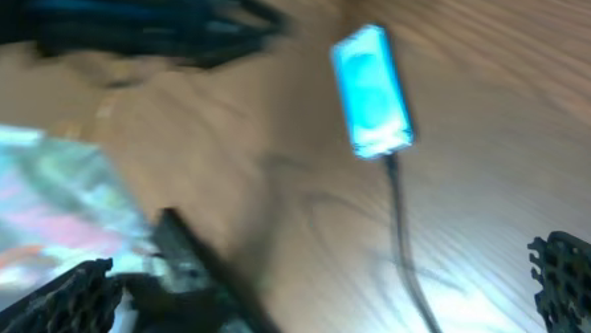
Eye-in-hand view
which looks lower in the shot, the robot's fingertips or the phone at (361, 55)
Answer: the robot's fingertips
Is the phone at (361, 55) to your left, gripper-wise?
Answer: no
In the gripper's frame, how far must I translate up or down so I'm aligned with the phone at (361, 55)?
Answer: down: 64 millimetres
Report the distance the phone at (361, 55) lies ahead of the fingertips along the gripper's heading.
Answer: 419 millimetres
